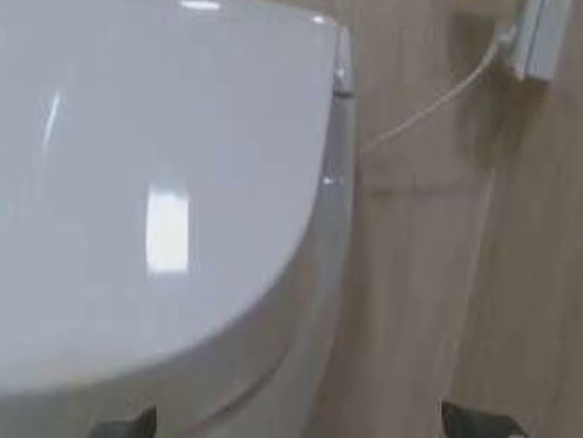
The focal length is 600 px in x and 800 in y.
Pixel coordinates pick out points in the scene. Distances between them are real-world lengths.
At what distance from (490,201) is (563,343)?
28.7cm

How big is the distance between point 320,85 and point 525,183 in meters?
0.44

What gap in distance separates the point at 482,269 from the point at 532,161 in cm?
17.5

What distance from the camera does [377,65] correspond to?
3.145 ft

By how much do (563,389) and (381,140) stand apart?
1.330ft

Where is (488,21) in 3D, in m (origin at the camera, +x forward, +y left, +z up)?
(0.930, -0.302, 0.227)

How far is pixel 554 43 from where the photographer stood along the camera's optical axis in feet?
2.68

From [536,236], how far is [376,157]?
0.889 ft

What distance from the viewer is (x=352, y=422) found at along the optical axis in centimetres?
108.2

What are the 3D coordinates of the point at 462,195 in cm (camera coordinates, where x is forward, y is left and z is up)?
(98.6, -28.0, 2.7)

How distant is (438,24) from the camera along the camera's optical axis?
0.94 metres

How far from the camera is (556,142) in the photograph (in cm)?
81.4

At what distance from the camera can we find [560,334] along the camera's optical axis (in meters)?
0.74

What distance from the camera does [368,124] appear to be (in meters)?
0.98

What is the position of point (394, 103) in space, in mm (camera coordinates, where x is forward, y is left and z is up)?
(968, -165, 137)

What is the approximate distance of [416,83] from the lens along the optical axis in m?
0.96

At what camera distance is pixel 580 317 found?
701 millimetres
